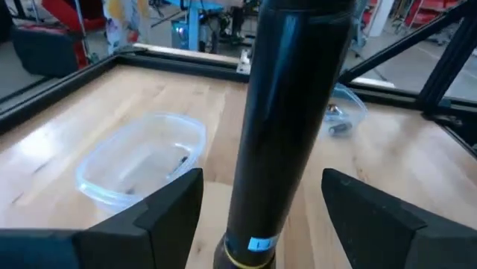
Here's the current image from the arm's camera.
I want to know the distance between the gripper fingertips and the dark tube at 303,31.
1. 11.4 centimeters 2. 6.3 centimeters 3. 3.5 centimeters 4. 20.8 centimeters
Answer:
2
